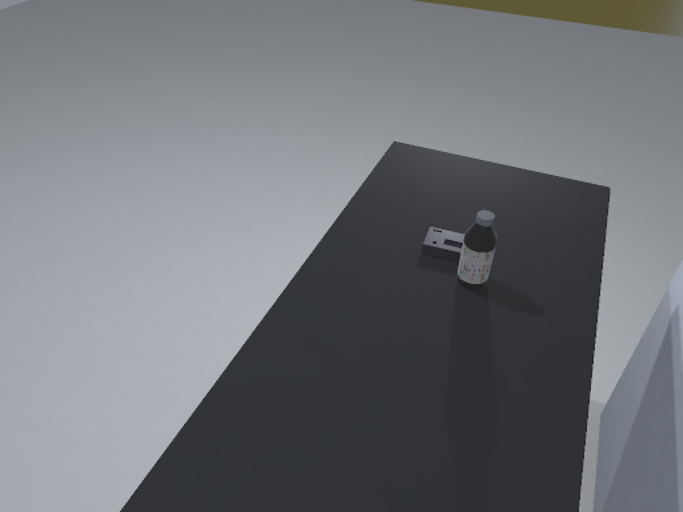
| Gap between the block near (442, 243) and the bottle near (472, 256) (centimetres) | 2.0 cm |
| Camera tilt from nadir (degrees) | 50° |
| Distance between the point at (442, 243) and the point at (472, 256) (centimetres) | 12.3 cm |
